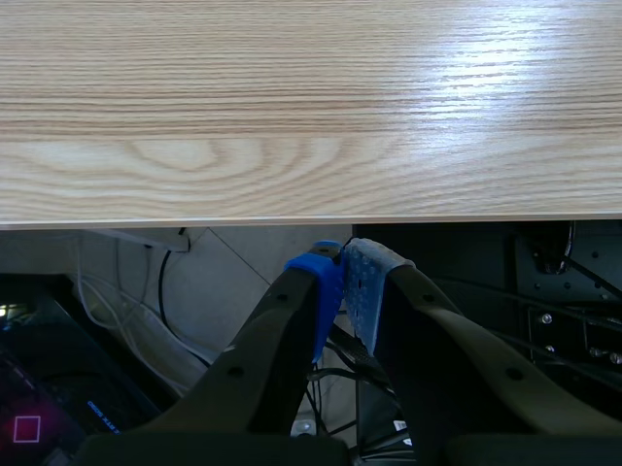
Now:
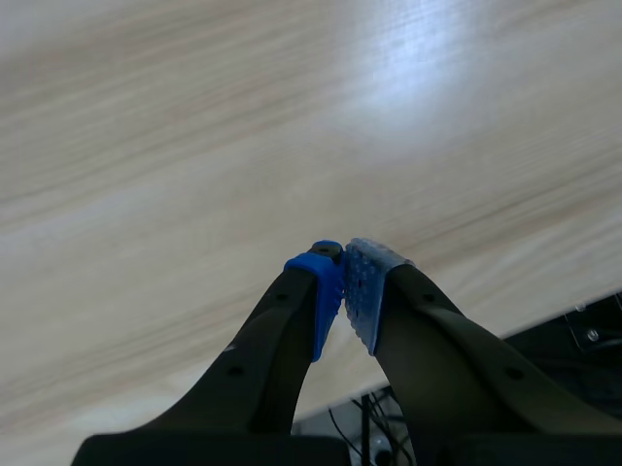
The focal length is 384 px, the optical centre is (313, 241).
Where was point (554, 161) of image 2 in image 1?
[577, 76]
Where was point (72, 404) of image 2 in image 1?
[35, 136]
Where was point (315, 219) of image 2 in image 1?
[331, 49]
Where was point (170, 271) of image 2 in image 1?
[177, 47]
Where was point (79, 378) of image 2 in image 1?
[51, 114]
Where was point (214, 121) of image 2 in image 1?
out of view
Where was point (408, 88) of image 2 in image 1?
out of view
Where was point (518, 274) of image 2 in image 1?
[505, 166]
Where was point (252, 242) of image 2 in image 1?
[264, 48]
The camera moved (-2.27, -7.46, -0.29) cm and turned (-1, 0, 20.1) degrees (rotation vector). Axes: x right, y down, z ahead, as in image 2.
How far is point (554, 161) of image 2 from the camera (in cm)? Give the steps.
Match in image 1: (577, 76)
Lens distortion: small
Corrected for the turn = (577, 76) rotated by (1, 0, -20.1) degrees = (505, -14)
Disparity in y = -14 − 161 = -175 px
Pixels from centre = -14 − 241 = -255 px
Depth = (focal length × move down − pixels from centre × move ahead) ÷ disparity = (384 × (-7.46) − (-255) × (-0.29)) ÷ (-175) = (-2864.64 − 73.95) ÷ (-175) = -2938.59 ÷ (-175) = 16.8 cm
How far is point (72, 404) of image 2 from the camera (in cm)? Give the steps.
Match in image 1: (35, 136)
Lens distortion: small
Corrected for the turn = (35, 136) rotated by (1, 0, -20.1) degrees = (14, 231)
Disparity in y = 231 − 404 = -173 px
Pixels from centre = 231 − 241 = -10 px
Depth = (focal length × move down − pixels from centre × move ahead) ÷ disparity = (384 × (-7.46) − (-10) × (-0.29)) ÷ (-173) = (-2864.64 − 2.9) ÷ (-173) = -2867.54 ÷ (-173) = 16.6 cm
